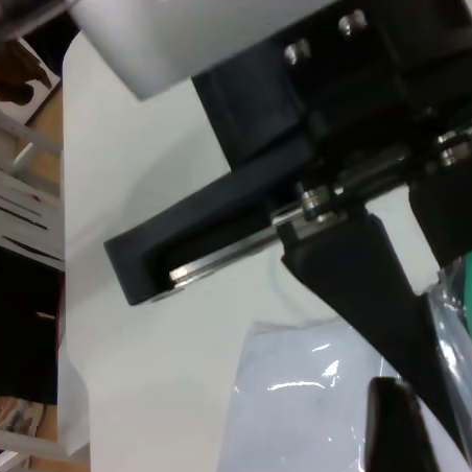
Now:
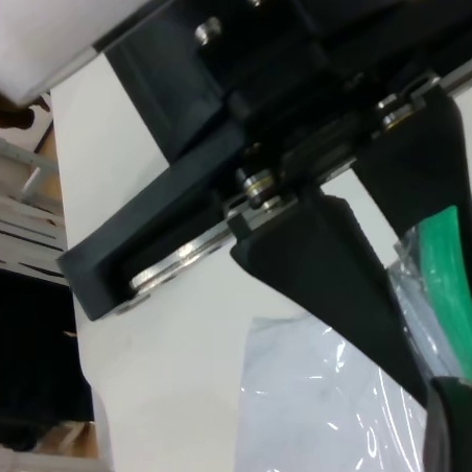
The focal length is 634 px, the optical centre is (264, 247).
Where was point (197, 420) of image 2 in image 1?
[185, 413]
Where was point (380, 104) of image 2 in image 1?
[440, 139]
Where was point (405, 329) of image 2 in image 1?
[438, 350]
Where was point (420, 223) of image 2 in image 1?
[467, 255]
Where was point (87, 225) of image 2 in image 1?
[89, 208]
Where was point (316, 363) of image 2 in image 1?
[314, 372]
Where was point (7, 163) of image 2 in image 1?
[1, 134]
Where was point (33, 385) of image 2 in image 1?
[1, 361]
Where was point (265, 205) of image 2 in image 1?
[319, 218]
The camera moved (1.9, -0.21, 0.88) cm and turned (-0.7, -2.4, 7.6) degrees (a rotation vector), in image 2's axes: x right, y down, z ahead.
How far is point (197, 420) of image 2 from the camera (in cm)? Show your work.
Match in image 1: (185, 413)
Lens distortion: small
Without the rotation = (185, 413) rotated by (0.7, 2.4, -7.6) degrees = (234, 411)
Shift in x = 234 − 197 = 37 px
Pixels from centre = 234 − 264 = -30 px
Depth = (focal length × move right − pixels from centre × move ahead) / shift = (634 × 1.9 − (-30) × 0.88) / 37 = (1204.6 − (-26.4)) / 37 = 1231 / 37 = 33.3 cm
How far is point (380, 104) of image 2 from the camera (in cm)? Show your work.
Match in image 1: (440, 139)
Lens distortion: small
Without the rotation = (440, 139) rotated by (0.7, 2.4, -7.6) degrees = (453, 105)
Shift in x = 453 − 380 = 73 px
Pixels from centre = 453 − 264 = 189 px
Depth = (focal length × move right − pixels from centre × move ahead) / shift = (634 × 1.9 − 189 × 0.88) / 73 = (1204.6 − 166.32) / 73 = 1038.28 / 73 = 14.2 cm
